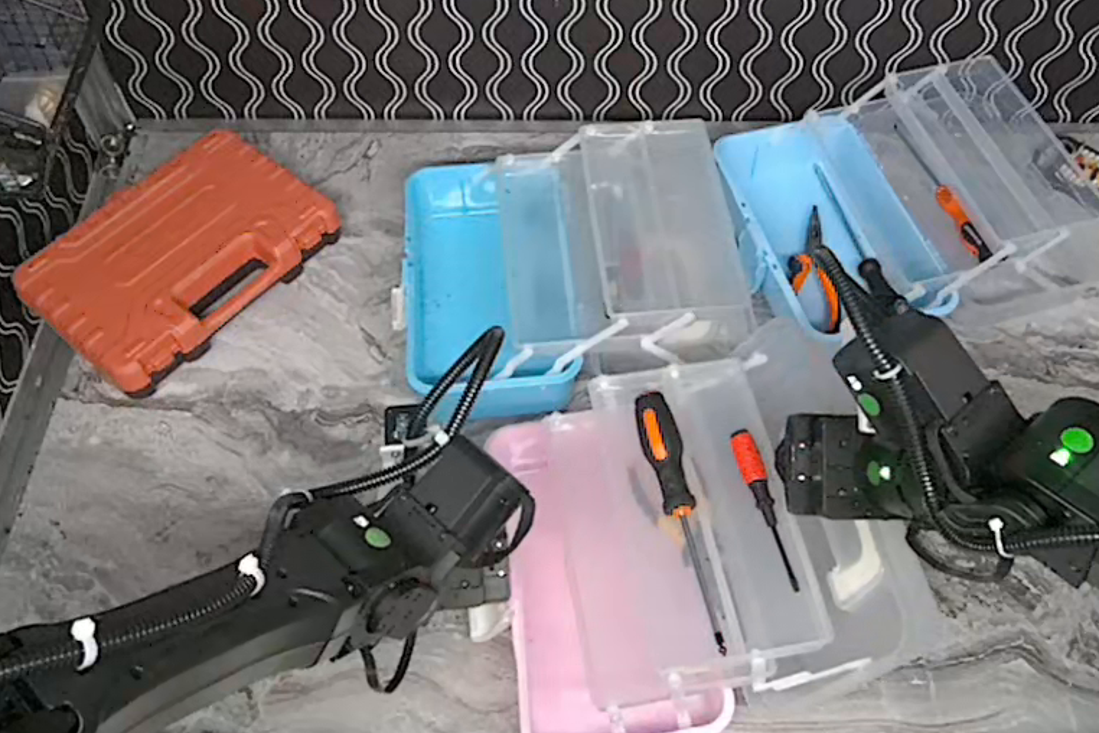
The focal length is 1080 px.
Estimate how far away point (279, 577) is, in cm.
56.8
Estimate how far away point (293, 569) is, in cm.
57.7
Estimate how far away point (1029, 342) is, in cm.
105.2
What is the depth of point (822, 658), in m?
0.73
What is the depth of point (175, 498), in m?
0.94
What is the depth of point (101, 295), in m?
1.02
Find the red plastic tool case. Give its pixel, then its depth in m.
(143, 283), 1.028 m
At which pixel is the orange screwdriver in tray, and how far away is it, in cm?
(945, 198), 103.2 cm
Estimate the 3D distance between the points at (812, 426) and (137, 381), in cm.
62.4
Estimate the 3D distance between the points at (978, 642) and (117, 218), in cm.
88.0
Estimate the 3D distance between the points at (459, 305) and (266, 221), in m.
0.21
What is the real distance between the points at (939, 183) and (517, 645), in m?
0.60
